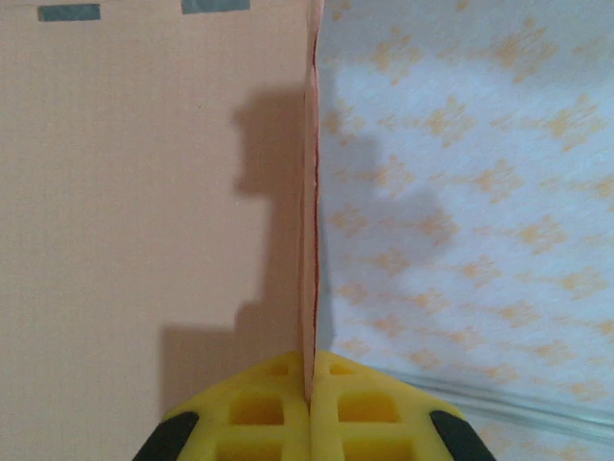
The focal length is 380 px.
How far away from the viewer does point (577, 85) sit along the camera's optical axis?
36.7 centimetres

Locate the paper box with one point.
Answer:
[145,192]

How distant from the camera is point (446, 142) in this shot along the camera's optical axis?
43.6 centimetres

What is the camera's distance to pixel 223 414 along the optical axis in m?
0.066

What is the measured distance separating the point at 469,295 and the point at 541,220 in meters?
0.154

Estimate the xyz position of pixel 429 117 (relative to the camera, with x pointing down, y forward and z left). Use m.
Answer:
(-0.125, 0.425, -0.135)

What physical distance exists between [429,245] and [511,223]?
0.108 m

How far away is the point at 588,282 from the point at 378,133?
33.9 centimetres

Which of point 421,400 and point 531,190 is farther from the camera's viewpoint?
point 531,190

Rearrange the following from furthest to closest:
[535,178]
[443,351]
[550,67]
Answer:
[443,351] → [535,178] → [550,67]

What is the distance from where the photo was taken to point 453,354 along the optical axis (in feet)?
2.091

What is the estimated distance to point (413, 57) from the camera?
1.294 ft

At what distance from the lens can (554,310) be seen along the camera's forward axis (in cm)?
52.6

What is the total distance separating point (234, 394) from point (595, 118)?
0.455m

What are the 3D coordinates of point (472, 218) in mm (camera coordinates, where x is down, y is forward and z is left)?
(-11, 482, -209)

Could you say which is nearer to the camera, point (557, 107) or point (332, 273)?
point (557, 107)

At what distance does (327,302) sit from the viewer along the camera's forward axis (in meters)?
0.623

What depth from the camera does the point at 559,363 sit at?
578mm
